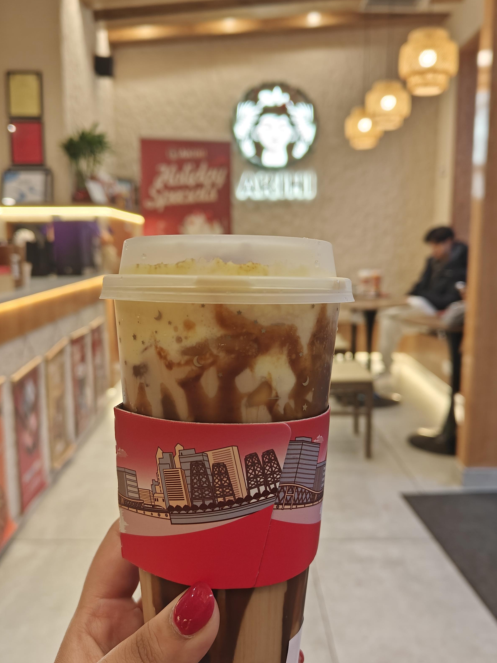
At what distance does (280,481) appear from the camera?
0.56 meters

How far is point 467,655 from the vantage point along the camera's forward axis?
190 cm

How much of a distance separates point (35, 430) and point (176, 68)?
595 centimetres

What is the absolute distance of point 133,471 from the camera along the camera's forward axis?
576 millimetres

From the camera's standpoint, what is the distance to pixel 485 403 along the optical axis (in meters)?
3.25

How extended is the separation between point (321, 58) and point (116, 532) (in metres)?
7.60

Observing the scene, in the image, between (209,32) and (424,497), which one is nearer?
(424,497)

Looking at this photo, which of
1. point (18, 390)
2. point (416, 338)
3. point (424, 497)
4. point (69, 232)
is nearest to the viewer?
point (18, 390)

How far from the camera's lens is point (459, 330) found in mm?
3827

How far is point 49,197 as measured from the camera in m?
4.93

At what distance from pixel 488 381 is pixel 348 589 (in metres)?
1.57

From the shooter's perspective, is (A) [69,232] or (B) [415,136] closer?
(A) [69,232]

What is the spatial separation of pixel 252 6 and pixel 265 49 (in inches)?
34.5

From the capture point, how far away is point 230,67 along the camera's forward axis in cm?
729

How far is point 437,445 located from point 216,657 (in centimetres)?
367

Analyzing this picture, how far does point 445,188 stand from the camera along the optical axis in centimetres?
706

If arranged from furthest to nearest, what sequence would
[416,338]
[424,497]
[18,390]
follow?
[416,338] > [424,497] > [18,390]

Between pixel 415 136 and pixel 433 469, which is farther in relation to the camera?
pixel 415 136

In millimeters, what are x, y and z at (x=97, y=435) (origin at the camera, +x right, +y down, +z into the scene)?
(-1024, 704, 3768)

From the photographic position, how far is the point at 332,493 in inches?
124

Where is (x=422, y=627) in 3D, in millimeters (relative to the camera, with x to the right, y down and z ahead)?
(636, 1079, 2034)

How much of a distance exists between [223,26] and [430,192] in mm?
3357

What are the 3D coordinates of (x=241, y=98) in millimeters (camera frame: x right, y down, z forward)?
(-98, -3017, 7323)
